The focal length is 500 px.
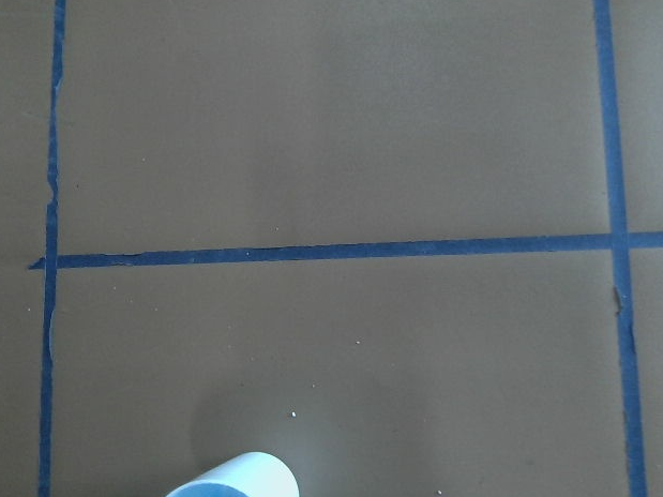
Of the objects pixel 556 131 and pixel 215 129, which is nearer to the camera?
pixel 556 131

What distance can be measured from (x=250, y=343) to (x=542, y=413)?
0.649ft

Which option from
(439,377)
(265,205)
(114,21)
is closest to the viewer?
(439,377)

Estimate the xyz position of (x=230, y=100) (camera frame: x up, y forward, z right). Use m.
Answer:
(0.109, 0.363, -0.074)

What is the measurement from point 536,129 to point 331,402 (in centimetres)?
22.8

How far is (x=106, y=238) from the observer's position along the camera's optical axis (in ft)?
1.212

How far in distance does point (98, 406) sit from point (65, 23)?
297 mm

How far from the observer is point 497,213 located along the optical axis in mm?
329

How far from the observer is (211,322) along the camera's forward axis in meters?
0.353

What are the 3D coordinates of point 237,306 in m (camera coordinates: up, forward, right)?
(-0.041, 0.351, -0.067)

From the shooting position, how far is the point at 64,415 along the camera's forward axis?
36.3 centimetres

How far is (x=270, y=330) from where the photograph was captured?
34.6 centimetres

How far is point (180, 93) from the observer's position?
369 millimetres

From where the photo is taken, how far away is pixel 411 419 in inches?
12.87

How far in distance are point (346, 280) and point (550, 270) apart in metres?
0.133

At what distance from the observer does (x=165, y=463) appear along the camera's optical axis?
349 mm

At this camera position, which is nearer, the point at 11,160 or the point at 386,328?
the point at 386,328

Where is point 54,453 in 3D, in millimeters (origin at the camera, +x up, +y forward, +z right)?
(-151, 362, -204)

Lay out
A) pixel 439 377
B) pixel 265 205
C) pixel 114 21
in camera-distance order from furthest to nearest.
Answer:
pixel 114 21, pixel 265 205, pixel 439 377

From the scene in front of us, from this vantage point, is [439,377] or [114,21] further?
[114,21]

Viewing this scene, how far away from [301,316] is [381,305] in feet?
0.184

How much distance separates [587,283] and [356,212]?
0.513 ft

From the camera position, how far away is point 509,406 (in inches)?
12.54
